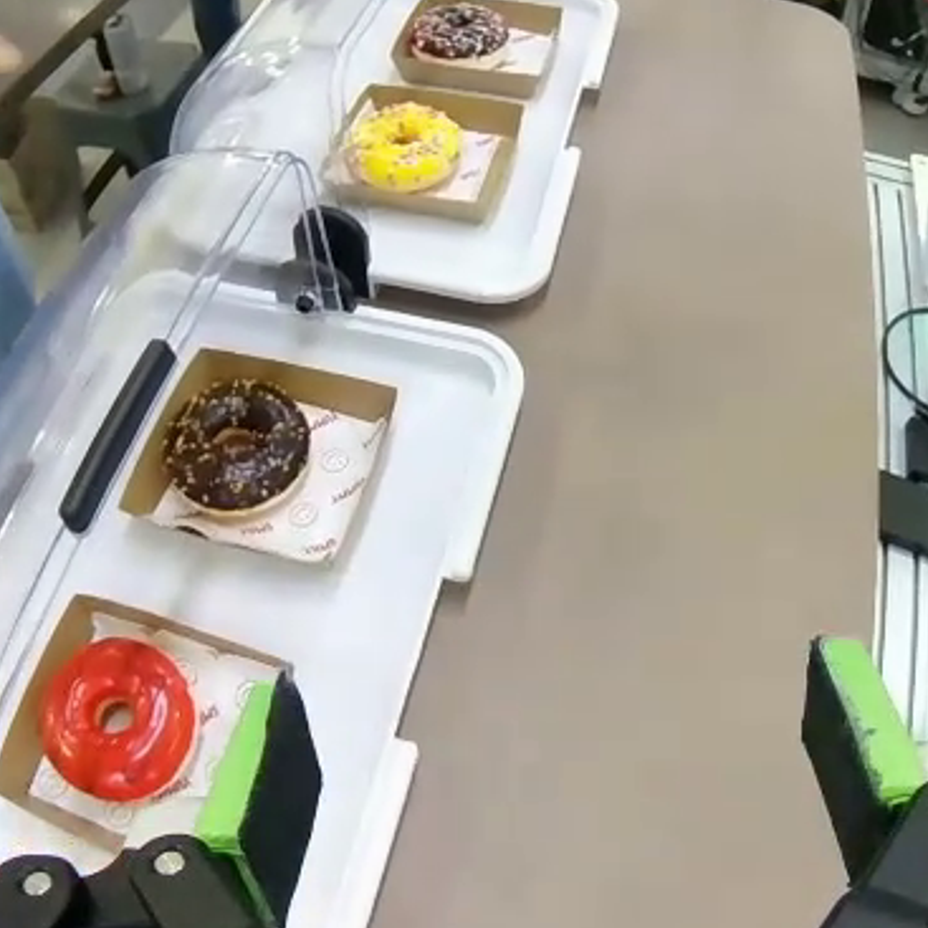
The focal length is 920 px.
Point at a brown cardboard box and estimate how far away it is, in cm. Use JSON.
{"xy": [524, 16], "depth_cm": 85.2}
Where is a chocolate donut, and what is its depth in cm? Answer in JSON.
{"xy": [238, 441], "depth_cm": 56.3}
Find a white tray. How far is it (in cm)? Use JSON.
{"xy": [352, 618], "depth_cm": 52.1}
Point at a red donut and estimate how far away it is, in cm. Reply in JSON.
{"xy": [120, 676], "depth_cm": 46.7}
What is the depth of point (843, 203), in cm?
73.8
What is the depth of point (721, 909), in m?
0.431
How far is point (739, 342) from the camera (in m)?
0.648
